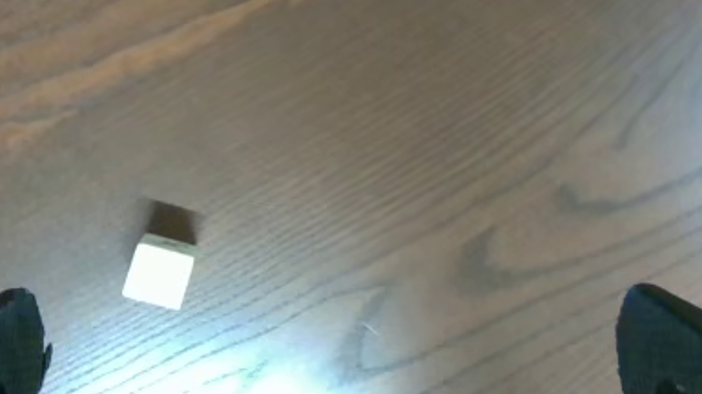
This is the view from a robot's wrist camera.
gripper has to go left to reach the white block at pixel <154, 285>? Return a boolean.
True

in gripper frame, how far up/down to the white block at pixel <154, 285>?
Down: 14.1 cm

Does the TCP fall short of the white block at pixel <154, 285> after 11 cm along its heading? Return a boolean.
True

